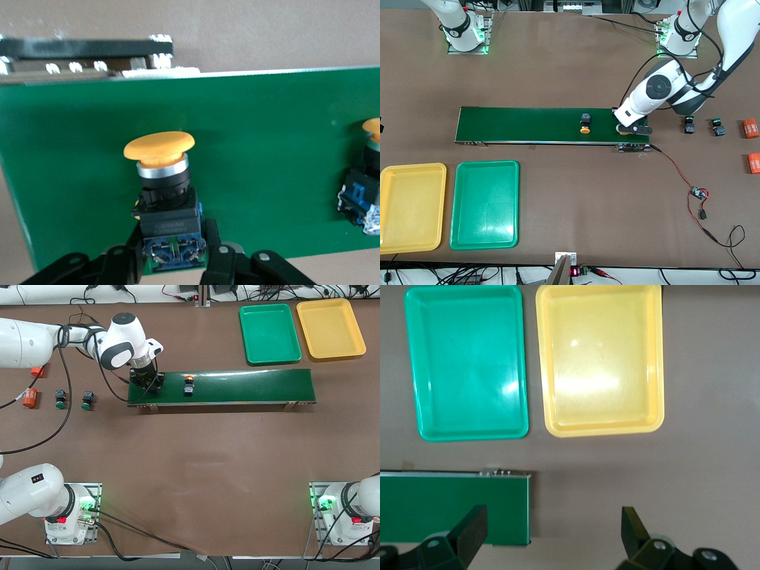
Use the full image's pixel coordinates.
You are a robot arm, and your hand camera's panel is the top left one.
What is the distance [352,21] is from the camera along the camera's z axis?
20.9 centimetres

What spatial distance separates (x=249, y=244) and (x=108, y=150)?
0.127 m

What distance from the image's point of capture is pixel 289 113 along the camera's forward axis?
0.506ft

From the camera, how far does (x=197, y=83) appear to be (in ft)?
0.468

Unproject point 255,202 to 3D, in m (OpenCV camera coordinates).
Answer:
(0.047, 0.042, 0.169)

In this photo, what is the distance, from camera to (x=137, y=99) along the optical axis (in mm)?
142

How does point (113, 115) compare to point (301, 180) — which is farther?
point (301, 180)

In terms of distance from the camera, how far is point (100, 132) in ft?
0.476

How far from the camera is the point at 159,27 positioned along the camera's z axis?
19.5cm

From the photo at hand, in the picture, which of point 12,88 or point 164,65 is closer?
point 12,88

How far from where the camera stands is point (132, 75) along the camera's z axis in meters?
0.139

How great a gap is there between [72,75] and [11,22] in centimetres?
10.1

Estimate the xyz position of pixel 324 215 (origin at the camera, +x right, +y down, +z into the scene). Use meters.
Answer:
(0.104, 0.055, 0.179)

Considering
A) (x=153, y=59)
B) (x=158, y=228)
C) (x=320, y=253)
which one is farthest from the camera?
(x=320, y=253)

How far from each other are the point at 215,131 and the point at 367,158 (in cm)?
10.8

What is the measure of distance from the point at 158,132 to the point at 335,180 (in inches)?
5.35

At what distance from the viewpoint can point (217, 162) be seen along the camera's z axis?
158mm

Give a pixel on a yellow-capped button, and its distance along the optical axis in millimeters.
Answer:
(162, 190), 121 millimeters
